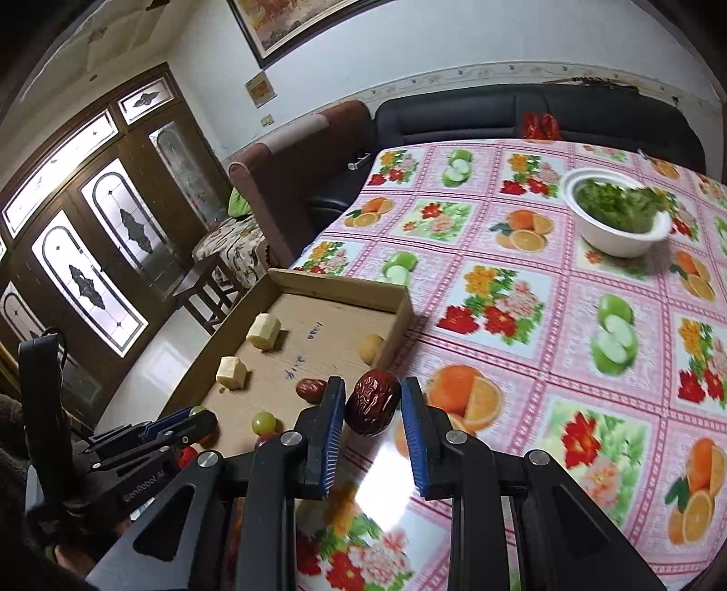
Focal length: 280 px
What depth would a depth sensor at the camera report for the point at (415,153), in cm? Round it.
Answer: 45
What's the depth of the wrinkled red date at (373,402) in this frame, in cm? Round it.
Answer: 11
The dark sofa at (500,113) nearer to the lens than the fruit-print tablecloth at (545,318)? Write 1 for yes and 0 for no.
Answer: 0
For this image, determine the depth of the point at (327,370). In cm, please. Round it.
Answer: 26
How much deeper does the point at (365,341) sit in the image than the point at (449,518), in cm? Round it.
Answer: 10
